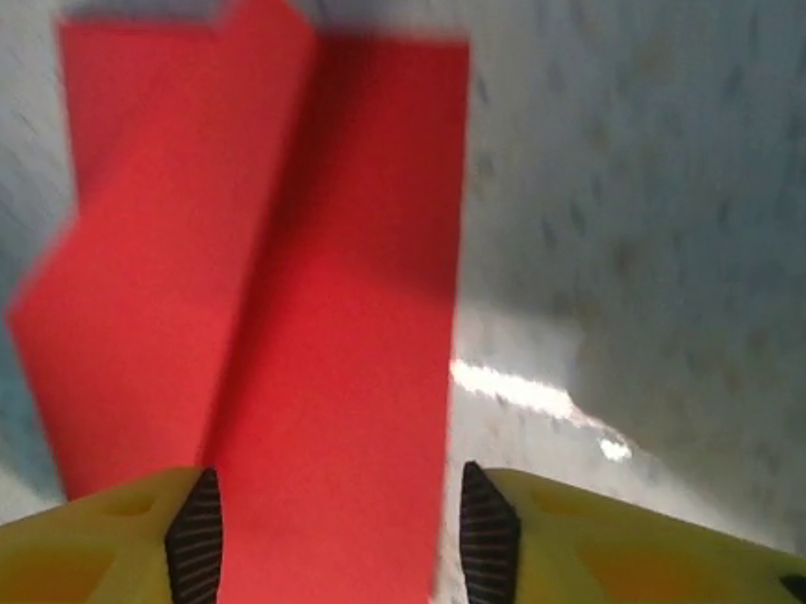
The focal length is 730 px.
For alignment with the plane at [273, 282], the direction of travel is left.
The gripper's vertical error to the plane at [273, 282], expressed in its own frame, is six millimetres up.
